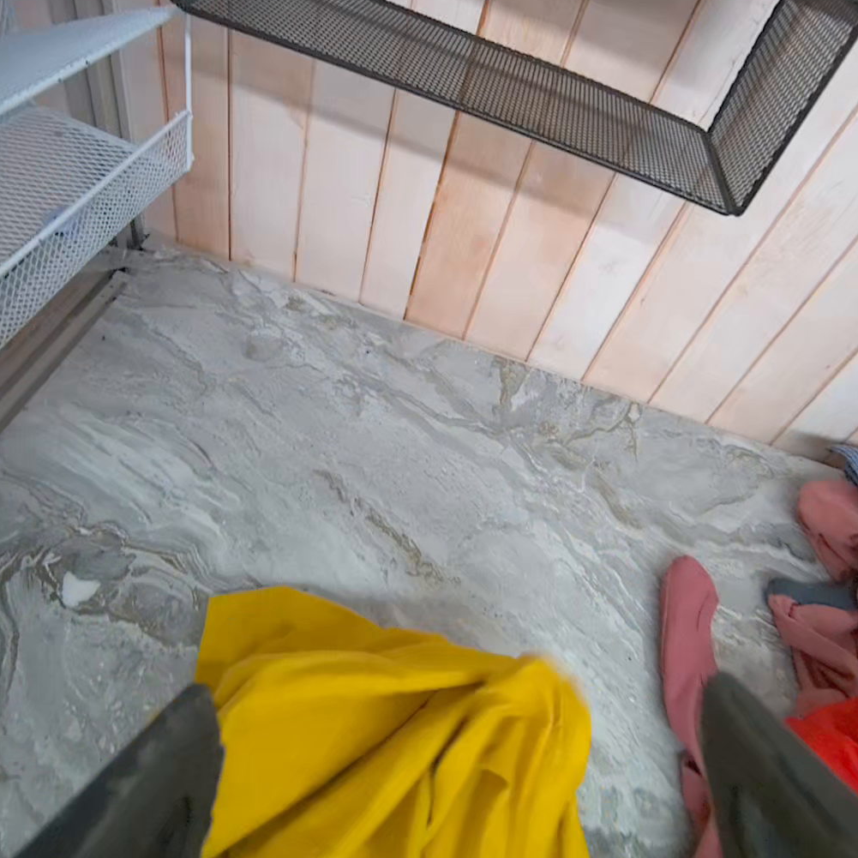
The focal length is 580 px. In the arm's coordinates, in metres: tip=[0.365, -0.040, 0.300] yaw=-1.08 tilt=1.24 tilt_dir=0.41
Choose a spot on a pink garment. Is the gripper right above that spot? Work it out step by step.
Pink garment: pixel (689, 587)
Spot straight below the gripper: below the picture
Offset right in the picture: about 0.256 m
Offset up in the picture: about 0.168 m
Picture right, in the arm's axes = (cos(yaw), sin(yaw)) = (cos(-1.08), sin(-1.08)) = (0.471, -0.882)
Picture up, in the arm's axes = (-sin(yaw), cos(yaw)) = (0.882, 0.471)
Move = offset right * picture right + offset up * picture up = 0.256 * (0.471, -0.882) + 0.168 * (0.882, 0.471) = (0.269, -0.147) m
Goal = tip + move = (0.365, -0.040) + (0.269, -0.147) = (0.634, -0.187) m
Distance to move = sqrt(0.269^2 + (-0.147)^2) = 0.307 m
Lined up (within 0.02 m)? 0.307 >= 0.02, so no
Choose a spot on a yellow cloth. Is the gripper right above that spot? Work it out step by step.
Yellow cloth: pixel (403, 747)
Spot straight below the gripper: below the picture
Offset right in the picture: about 0.032 m
Offset up in the picture: about 0.047 m
Picture right, in the arm's axes = (cos(yaw), sin(yaw)) = (cos(-1.08), sin(-1.08)) = (0.471, -0.882)
Picture up, in the arm's axes = (-sin(yaw), cos(yaw)) = (0.882, 0.471)
Move = offset right * picture right + offset up * picture up = 0.032 * (0.471, -0.882) + 0.047 * (0.882, 0.471) = (0.057, -0.006) m
Goal = tip + move = (0.365, -0.040) + (0.057, -0.006) = (0.422, -0.046) m
Distance to move = sqrt(0.057^2 + (-0.006)^2) = 0.057 m
Lined up (within 0.02 m)? 0.057 >= 0.02, so no
